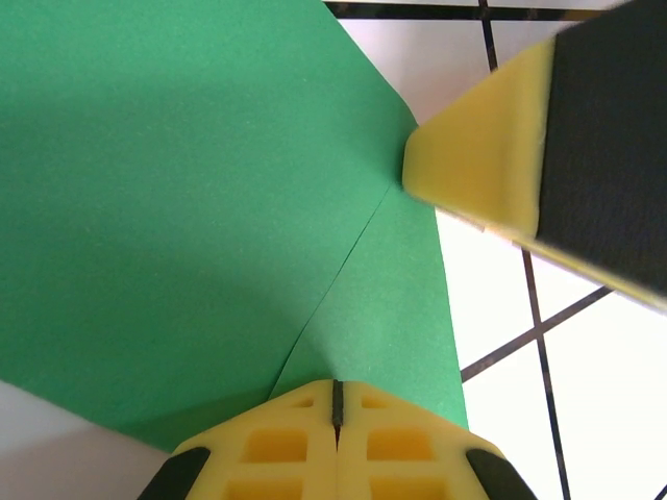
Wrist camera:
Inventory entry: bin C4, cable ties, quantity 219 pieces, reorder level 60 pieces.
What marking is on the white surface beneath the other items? Dark crossing lines, like tile grout
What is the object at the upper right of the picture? It is a blurry yellow and black block-like object with a tapered end.
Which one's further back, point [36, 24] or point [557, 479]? Farther: point [557, 479]
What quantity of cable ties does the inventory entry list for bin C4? The entry lists 219 pieces of cable ties.
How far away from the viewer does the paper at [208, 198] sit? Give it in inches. About 3.2 inches.
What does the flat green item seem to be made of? Paper or thin card
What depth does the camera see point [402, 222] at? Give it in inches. It's roughly 4.2 inches from the lens.
